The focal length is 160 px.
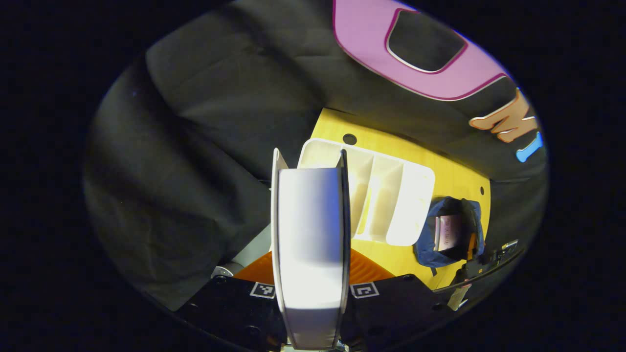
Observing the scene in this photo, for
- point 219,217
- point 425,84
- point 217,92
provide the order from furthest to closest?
point 219,217 > point 217,92 > point 425,84

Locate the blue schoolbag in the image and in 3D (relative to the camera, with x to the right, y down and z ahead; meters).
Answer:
(442, 230), at (0.492, 0.224, 0.413)

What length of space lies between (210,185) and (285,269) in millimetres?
524

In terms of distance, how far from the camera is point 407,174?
1.137 ft

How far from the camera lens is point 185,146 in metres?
0.32

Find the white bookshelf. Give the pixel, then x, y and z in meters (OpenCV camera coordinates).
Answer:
(391, 195), at (0.212, 0.054, 0.389)

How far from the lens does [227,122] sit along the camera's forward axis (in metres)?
0.40

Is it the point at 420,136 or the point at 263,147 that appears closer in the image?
the point at 420,136

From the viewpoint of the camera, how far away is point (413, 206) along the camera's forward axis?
0.34 metres

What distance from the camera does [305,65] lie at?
293 mm

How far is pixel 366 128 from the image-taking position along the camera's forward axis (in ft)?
1.97

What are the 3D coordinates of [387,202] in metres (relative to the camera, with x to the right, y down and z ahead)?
(0.209, 0.079, 0.408)

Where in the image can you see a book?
(310,230)

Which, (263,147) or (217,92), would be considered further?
(263,147)

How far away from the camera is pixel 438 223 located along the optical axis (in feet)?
1.42

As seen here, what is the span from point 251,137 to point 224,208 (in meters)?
0.37

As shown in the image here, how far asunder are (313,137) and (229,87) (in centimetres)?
38.3

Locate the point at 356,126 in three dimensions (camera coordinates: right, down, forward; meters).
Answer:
(0.178, -0.246, 0.605)

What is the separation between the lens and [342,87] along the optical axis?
363mm

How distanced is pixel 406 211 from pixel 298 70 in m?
0.50
